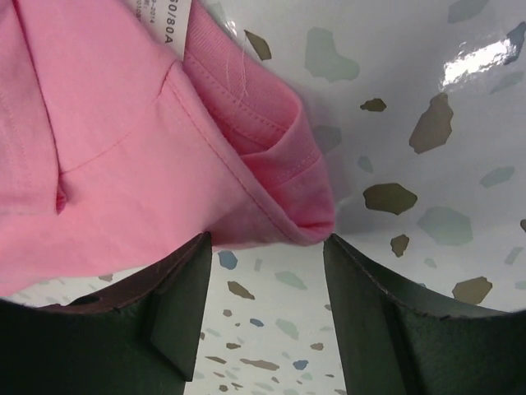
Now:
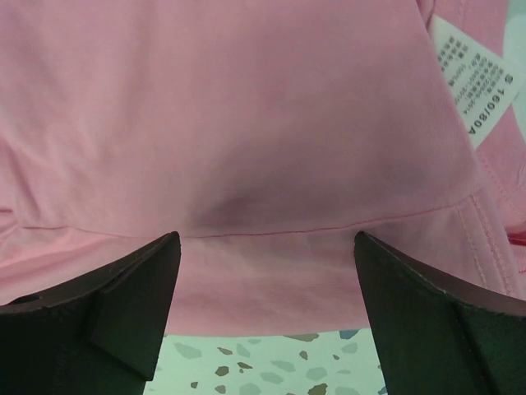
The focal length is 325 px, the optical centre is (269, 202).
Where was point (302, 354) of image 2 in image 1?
[273, 379]
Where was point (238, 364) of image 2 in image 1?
[231, 384]
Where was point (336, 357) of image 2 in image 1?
[299, 382]
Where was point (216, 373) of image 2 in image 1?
[219, 389]
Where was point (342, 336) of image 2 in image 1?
[296, 368]
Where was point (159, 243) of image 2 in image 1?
on the gripper
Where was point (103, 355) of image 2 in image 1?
on the gripper
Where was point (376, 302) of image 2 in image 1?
on the gripper
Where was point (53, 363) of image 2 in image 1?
on the gripper
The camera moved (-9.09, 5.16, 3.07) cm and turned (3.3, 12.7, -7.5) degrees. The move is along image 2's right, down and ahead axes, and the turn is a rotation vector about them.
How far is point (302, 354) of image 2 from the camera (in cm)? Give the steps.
Same point in image 1: (273, 379)
Lens distortion: small
With the camera's turn undone = (273, 379) rotated by (-3.3, -12.7, 7.5) degrees = (173, 404)
Disparity in x = 173 - 302 = -129 px
Pixels from centre = 173 - 269 = -96 px
Depth = (focal length * move right - pixels from centre * move ahead) / disparity = (325 * (-9.09) - (-96) * 3.07) / (-129) = (-2954.25 - (-294.72)) / (-129) = -2659.53 / (-129) = 20.6 cm
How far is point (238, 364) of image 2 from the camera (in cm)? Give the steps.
Same point in image 1: (231, 384)
Lens distortion: small
With the camera's turn undone = (231, 384) rotated by (-3.3, -12.7, 7.5) degrees = (124, 410)
Disparity in x = 124 - 238 = -114 px
Pixels from centre = 124 - 269 = -145 px
Depth = (focal length * move right - pixels from centre * move ahead) / disparity = (325 * (-9.09) - (-145) * 3.07) / (-114) = (-2954.25 - (-445.15)) / (-114) = -2509.1 / (-114) = 22.0 cm
